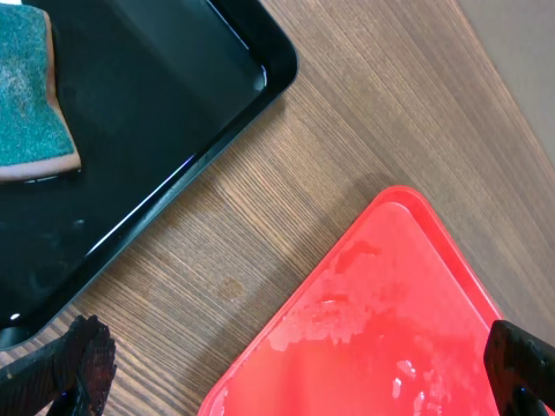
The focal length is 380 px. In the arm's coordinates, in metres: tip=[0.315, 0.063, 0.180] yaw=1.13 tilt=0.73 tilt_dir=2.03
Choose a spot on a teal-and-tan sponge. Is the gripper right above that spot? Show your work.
Teal-and-tan sponge: pixel (9, 97)
Going straight down, the gripper lands at: (163, 279)
Error right in the picture ≈ -0.089 m
Error up in the picture ≈ 0.103 m
Picture right, in the arm's axes = (cos(yaw), sin(yaw)) = (cos(1.13), sin(1.13)) = (0.427, 0.904)
Picture up, in the arm's axes = (-sin(yaw), cos(yaw)) = (-0.904, 0.427)
Move = error right × picture right + error up × picture up = -0.089 × (0.427, 0.904) + 0.103 × (-0.904, 0.427) = (-0.131, -0.036) m
Goal = tip + move = (0.315, 0.063) + (-0.131, -0.036) = (0.184, 0.027) m
Length of the move = √((-0.131)² + (-0.036)²) = 0.136 m
Lined up (within 0.02 m)? 0.136 ≥ 0.02, so no
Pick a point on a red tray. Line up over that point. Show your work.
Red tray: pixel (391, 312)
Going straight down, the gripper lands at: (163, 279)
Error right in the picture ≈ 0.211 m
Error up in the picture ≈ -0.039 m
Picture right, in the arm's axes = (cos(yaw), sin(yaw)) = (cos(1.13), sin(1.13)) = (0.427, 0.904)
Picture up, in the arm's axes = (-sin(yaw), cos(yaw)) = (-0.904, 0.427)
Move = error right × picture right + error up × picture up = 0.211 × (0.427, 0.904) + (-0.039) × (-0.904, 0.427) = (0.125, 0.174) m
Goal = tip + move = (0.315, 0.063) + (0.125, 0.174) = (0.440, 0.237) m
Length of the move = √(0.125² + 0.174²) = 0.214 m
Lined up already (within 0.02 m)? 0.214 ≥ 0.02, so no
